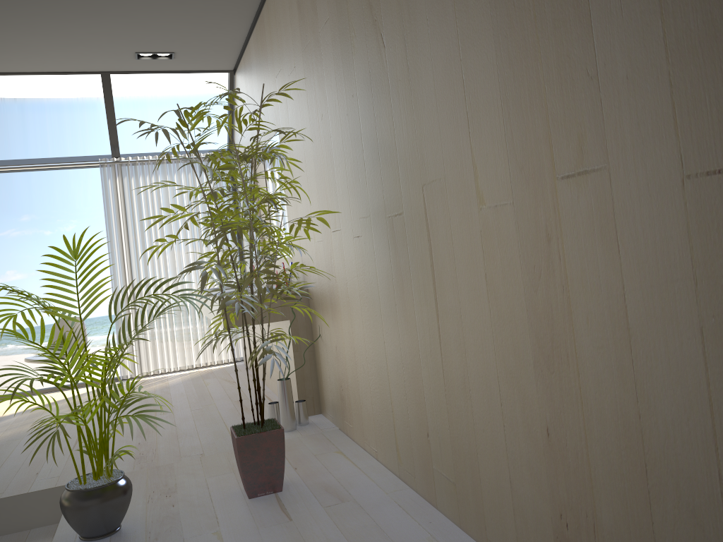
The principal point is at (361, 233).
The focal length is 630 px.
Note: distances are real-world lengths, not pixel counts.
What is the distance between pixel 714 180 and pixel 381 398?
1.96 meters

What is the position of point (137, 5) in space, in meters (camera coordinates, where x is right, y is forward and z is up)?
(-1.49, 4.16, 1.51)

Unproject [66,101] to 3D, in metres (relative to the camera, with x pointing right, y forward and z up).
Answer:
(-7.27, 15.39, 3.26)

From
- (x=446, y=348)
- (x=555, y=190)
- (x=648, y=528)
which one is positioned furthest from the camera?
(x=446, y=348)

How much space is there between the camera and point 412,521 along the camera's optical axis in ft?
7.24

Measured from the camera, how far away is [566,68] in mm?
1379

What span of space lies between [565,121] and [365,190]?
1.37m

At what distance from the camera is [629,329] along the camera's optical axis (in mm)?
1272

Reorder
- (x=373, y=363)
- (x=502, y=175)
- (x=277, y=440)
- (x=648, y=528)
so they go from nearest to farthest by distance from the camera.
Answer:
1. (x=648, y=528)
2. (x=502, y=175)
3. (x=277, y=440)
4. (x=373, y=363)

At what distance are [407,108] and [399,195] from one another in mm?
328

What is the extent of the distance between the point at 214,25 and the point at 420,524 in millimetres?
3783

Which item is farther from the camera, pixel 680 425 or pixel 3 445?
pixel 3 445

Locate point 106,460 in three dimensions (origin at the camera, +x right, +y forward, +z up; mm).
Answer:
(-982, 2404, -874)

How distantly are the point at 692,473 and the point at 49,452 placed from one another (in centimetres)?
358

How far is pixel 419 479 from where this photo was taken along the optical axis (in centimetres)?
242

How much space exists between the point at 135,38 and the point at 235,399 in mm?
2798

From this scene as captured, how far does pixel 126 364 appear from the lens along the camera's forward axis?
580 cm

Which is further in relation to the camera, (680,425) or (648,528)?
(648,528)

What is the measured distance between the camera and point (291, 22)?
363 centimetres

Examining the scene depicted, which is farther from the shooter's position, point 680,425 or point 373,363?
point 373,363

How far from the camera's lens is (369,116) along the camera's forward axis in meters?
2.56

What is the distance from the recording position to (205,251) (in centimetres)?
613

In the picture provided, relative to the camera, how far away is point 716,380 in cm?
109
